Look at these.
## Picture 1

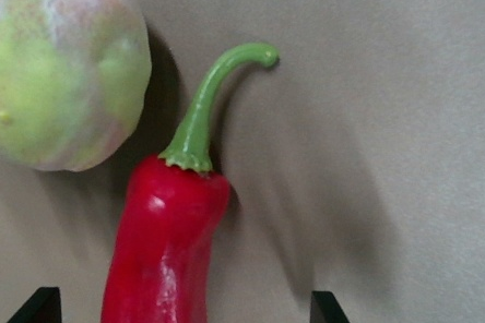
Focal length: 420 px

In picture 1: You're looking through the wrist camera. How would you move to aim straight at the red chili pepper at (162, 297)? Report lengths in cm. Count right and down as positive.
(-0.5, -2.1)
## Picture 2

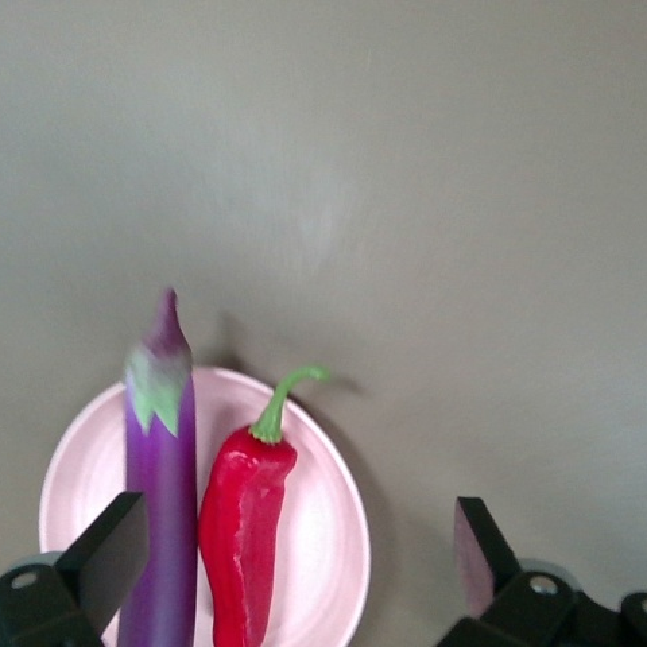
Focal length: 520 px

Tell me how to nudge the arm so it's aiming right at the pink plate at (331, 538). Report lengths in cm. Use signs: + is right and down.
(0.8, 7.3)
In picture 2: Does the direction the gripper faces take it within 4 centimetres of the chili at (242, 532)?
no
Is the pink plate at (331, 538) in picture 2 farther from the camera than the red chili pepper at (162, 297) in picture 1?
yes
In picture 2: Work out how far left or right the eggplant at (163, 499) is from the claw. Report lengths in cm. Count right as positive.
-7.8
